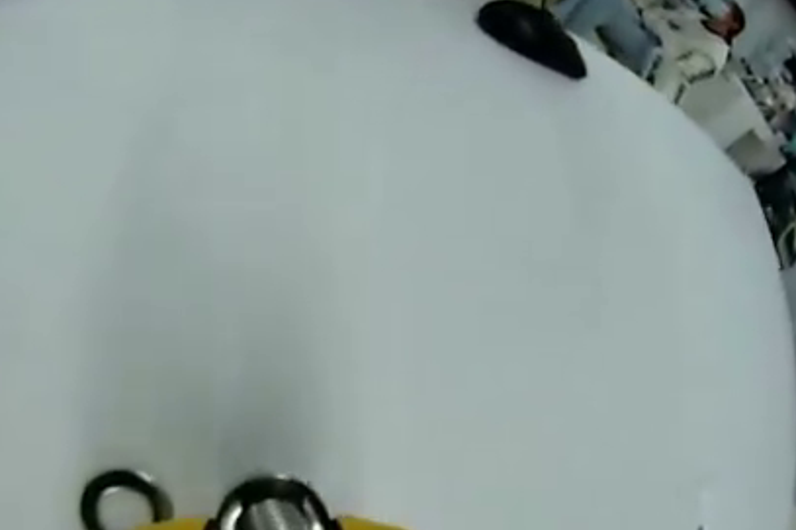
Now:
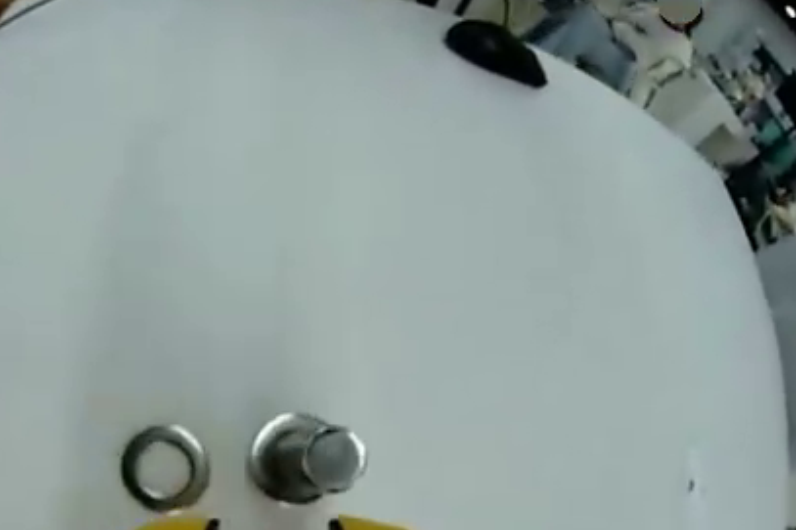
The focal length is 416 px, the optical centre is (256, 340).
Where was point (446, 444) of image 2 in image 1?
[446, 491]
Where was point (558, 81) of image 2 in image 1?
[595, 72]
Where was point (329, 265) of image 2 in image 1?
[327, 276]
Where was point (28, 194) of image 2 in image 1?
[1, 186]
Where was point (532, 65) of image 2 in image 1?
[572, 54]
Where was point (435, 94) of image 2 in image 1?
[464, 79]
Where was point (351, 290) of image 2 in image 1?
[351, 307]
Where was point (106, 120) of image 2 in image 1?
[89, 101]
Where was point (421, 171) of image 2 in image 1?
[444, 166]
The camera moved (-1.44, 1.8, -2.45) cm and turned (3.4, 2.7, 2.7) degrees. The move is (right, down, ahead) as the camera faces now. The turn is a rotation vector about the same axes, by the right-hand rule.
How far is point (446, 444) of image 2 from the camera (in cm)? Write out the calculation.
In image 1: (446, 491)
Lens distortion: too large to triangulate
Depth by eye ≈ 17.0 cm
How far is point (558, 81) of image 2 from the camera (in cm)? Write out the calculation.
In image 1: (595, 72)
Lens distortion: too large to triangulate
Depth by eye ≈ 28.3 cm
